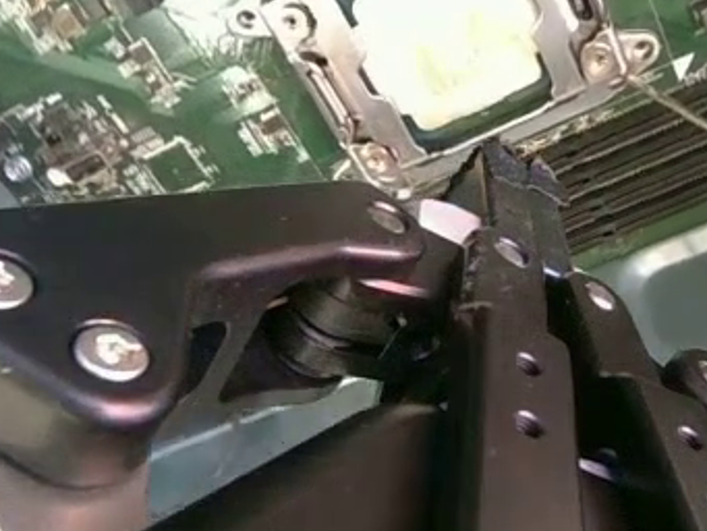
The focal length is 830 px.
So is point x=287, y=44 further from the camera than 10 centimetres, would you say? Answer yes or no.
Yes.
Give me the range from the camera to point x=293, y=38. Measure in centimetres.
22.2 centimetres.
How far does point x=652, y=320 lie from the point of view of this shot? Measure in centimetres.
23.6 centimetres.
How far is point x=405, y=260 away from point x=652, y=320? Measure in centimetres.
15.2 centimetres.
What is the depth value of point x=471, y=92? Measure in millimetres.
224 millimetres.
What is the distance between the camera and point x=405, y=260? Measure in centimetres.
10.8 centimetres.
